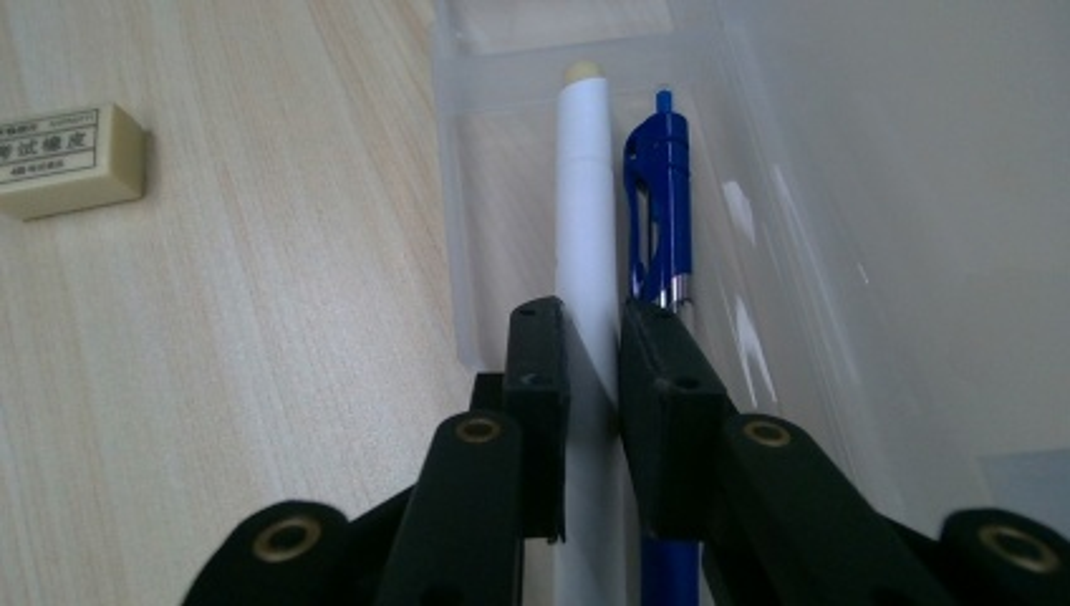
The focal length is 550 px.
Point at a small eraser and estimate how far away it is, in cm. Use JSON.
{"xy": [71, 152], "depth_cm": 13.4}
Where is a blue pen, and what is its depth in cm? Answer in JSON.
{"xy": [654, 145], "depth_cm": 13.5}
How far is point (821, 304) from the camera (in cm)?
13.3
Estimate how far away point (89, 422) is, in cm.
12.6
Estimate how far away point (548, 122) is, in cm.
15.0
